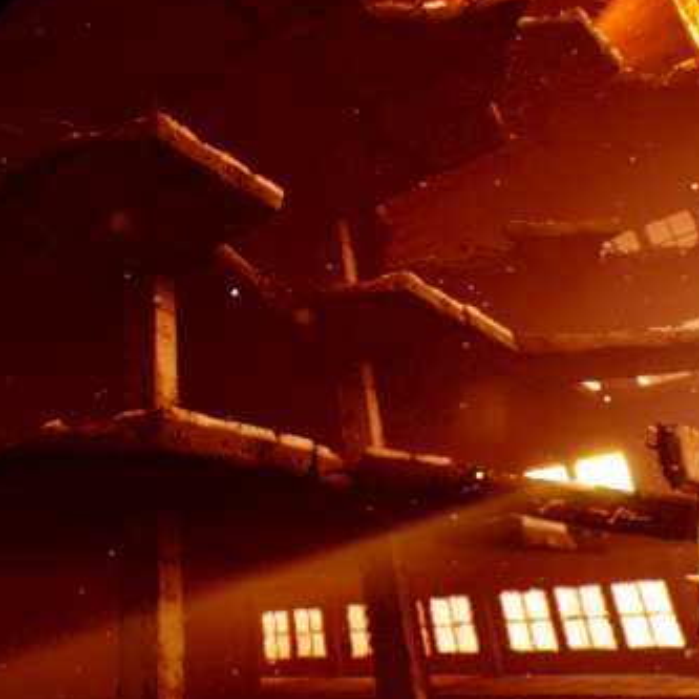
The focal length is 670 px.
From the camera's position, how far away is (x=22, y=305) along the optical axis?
879 cm

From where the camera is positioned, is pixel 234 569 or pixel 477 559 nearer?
pixel 234 569

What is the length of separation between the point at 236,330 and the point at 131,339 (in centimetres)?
259

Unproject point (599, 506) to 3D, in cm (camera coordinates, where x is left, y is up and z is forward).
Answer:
(-224, -141, 704)

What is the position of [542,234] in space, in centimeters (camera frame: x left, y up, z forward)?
(-406, 261, 1545)

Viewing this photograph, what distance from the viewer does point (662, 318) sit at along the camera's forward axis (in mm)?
19843

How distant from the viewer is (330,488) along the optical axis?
7077 millimetres

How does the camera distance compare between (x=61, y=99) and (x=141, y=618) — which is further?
(x=61, y=99)

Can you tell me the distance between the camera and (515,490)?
270 inches

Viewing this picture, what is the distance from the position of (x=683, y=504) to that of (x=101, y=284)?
6.87m

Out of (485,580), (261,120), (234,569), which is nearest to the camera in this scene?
(261,120)

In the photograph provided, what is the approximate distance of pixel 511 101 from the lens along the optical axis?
1522cm

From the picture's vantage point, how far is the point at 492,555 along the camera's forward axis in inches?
691

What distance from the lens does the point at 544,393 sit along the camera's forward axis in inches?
637

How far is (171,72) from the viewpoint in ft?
30.1

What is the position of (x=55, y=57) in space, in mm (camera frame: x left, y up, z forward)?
(4088, 4090, 8452)

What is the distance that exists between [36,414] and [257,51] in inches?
346

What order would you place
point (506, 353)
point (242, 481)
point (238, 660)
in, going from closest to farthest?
point (242, 481), point (506, 353), point (238, 660)

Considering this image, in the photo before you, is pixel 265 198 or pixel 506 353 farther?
pixel 506 353

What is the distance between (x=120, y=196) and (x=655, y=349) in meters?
10.1

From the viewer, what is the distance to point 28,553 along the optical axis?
390 inches

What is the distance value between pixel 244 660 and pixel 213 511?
12761mm

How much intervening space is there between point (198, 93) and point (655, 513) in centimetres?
771
